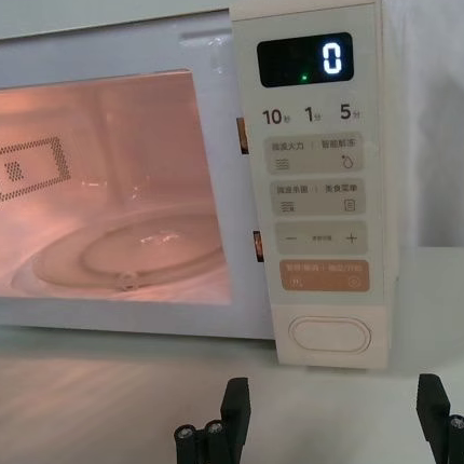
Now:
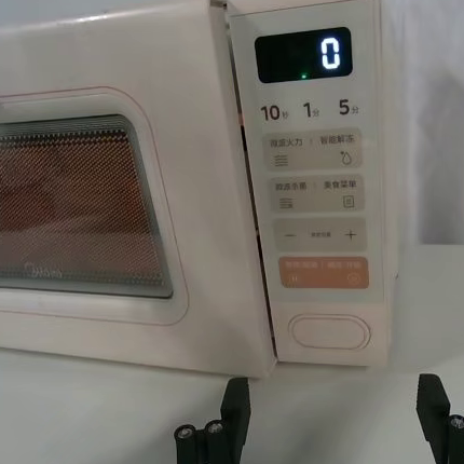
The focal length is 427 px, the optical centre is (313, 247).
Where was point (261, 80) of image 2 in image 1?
[263, 84]
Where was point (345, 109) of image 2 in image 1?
[347, 113]
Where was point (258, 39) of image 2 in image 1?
[260, 44]
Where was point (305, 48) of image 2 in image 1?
[307, 52]
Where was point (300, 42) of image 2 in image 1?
[302, 46]
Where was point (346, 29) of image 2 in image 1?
[348, 34]
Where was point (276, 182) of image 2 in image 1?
[278, 186]
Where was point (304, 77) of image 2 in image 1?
[306, 81]
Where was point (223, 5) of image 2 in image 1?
[226, 11]
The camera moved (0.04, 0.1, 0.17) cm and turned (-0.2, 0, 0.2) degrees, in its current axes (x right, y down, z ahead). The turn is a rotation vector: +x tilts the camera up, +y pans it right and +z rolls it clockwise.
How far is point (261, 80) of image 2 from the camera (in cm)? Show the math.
Same point in image 1: (263, 84)
Lens distortion: small
With the camera's turn undone = (263, 84) rotated by (0.2, 0, -0.2) degrees = (262, 82)
Shift in y = 82 - 80 = 2 px, too small to triangulate
Depth ≈ 23.6 cm
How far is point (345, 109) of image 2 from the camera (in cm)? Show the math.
Same point in image 1: (347, 113)
Lens distortion: small
With the camera's turn undone = (347, 113) rotated by (0.2, 0, -0.2) degrees = (347, 111)
Shift in x = 347 - 345 = 2 px, too small to triangulate
Depth ≈ 23.4 cm
